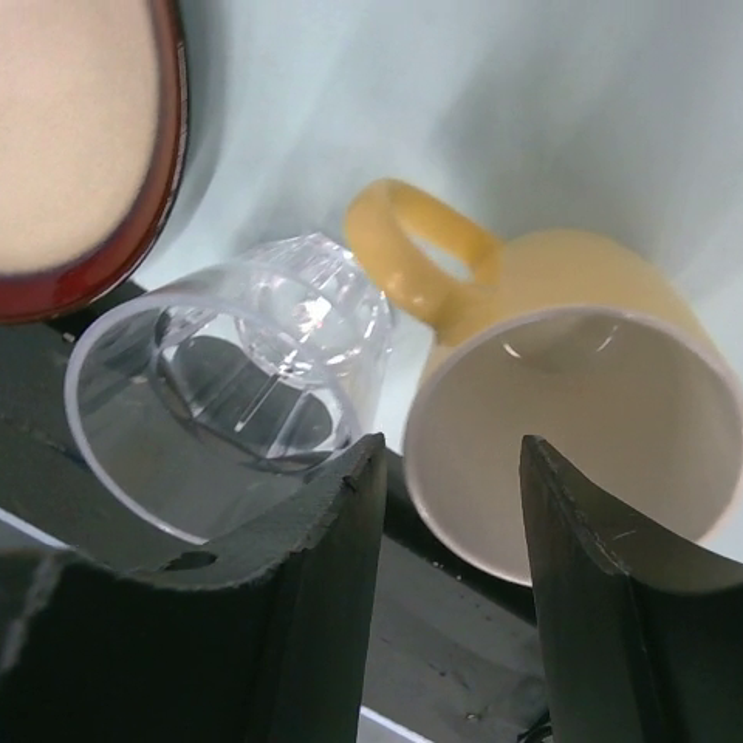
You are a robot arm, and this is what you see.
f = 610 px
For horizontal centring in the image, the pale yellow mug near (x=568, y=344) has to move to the left.
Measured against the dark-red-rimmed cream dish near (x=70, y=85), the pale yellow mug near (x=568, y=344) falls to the right in the image.
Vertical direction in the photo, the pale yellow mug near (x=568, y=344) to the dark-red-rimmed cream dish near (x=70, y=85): up.
